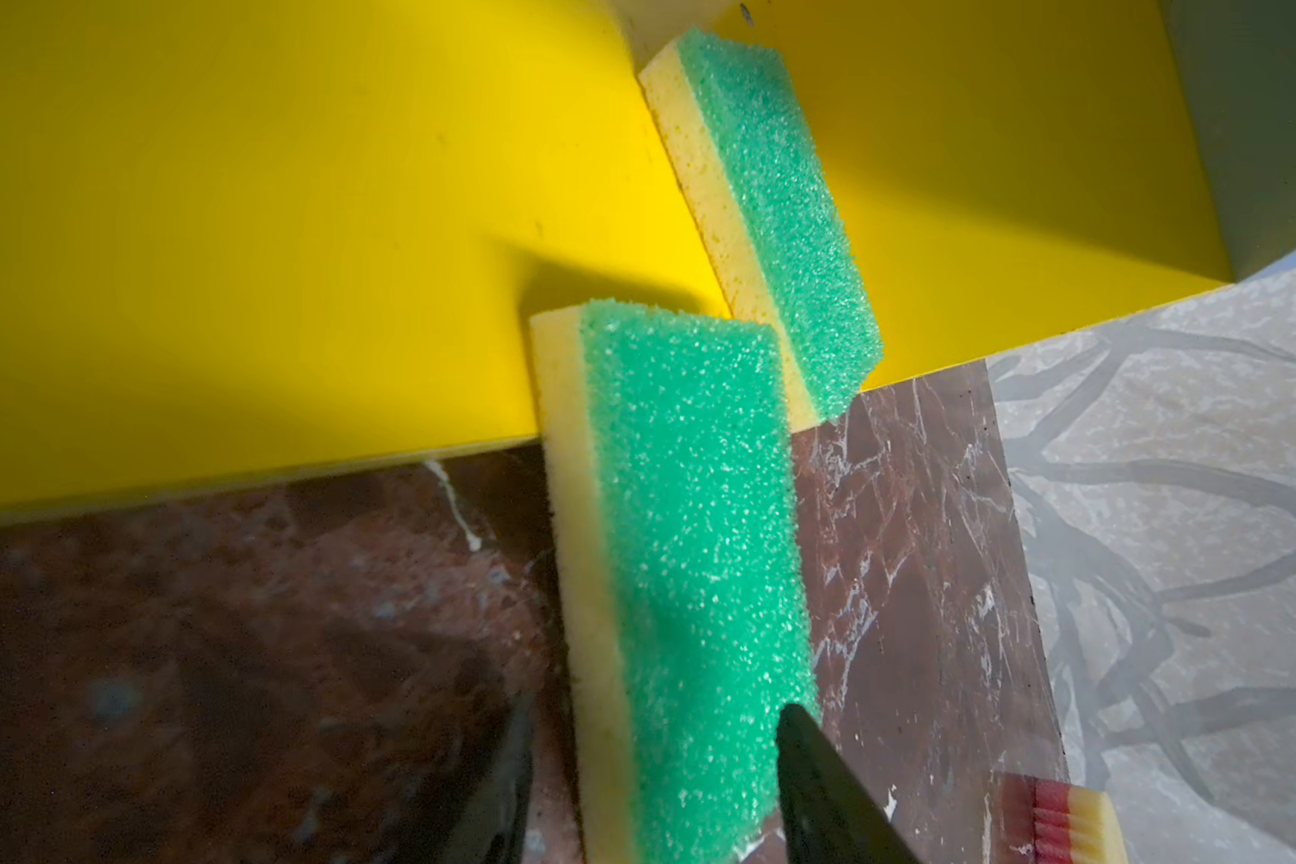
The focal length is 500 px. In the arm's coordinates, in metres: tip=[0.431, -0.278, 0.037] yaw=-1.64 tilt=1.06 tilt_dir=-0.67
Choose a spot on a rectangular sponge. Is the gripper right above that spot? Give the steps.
Rectangular sponge: pixel (659, 389)
Spot straight below the gripper: (644, 734)
Gap right in the picture ≈ -0.007 m (as if seen from straight overhead; perspective puts the point's pixel right of the landing spot)
Gap up in the picture ≈ 0.061 m
Picture right, in the arm's axes = (cos(yaw), sin(yaw)) = (cos(-1.64), sin(-1.64)) = (-0.069, -0.998)
Picture up, in the arm's axes = (-sin(yaw), cos(yaw)) = (0.998, -0.069)
Move = gap right × picture right + gap up × picture up = -0.007 × (-0.069, -0.998) + 0.061 × (0.998, -0.069) = (0.061, 0.003) m
New position = tip + move = (0.431, -0.278) + (0.061, 0.003) = (0.492, -0.275) m
Distance to move = √(0.061² + 0.003²) = 0.061 m
Lined up (within 0.02 m)? 0.061 ≥ 0.02, so no
